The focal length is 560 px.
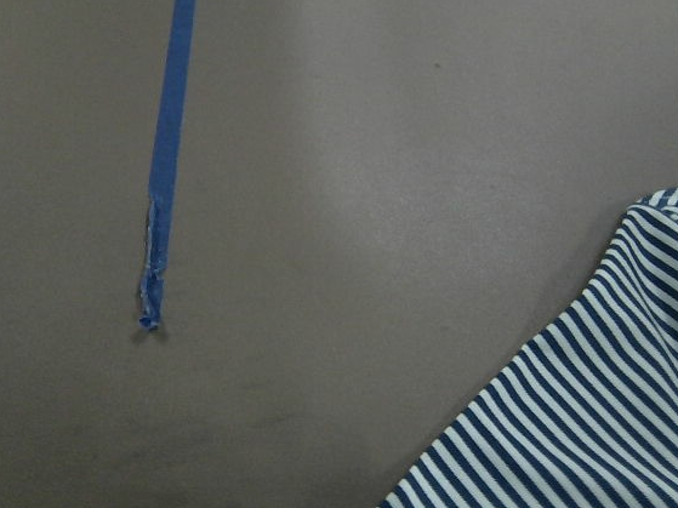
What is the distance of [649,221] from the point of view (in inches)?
9.27

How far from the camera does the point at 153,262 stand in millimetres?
203

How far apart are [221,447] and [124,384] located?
0.04 metres

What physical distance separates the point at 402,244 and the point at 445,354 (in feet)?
0.15

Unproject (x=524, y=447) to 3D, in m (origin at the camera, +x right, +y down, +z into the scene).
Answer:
(0.061, 0.064, 0.188)

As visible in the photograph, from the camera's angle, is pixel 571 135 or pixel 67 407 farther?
pixel 571 135

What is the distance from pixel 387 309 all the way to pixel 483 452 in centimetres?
5.8

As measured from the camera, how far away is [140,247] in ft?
0.67

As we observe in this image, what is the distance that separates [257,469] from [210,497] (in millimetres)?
16

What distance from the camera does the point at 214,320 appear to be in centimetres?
19.6

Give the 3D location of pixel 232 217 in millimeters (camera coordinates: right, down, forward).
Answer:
(-41, -14, 217)

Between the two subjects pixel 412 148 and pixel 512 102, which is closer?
pixel 412 148

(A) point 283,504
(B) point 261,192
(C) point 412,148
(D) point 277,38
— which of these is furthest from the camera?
(D) point 277,38

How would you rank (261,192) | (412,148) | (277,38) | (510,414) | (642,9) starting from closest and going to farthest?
(510,414) < (261,192) < (412,148) < (277,38) < (642,9)

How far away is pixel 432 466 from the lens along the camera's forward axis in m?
0.18

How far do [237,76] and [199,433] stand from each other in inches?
6.10

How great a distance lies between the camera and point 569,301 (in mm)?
222

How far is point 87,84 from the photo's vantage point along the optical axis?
0.24m

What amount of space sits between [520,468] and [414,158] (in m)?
0.13

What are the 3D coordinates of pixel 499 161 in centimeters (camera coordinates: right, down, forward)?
(7.0, -4.1, 25.0)

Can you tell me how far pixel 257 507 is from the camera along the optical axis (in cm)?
17.0

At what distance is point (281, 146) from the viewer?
0.776 ft

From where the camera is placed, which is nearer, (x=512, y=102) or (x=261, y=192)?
(x=261, y=192)
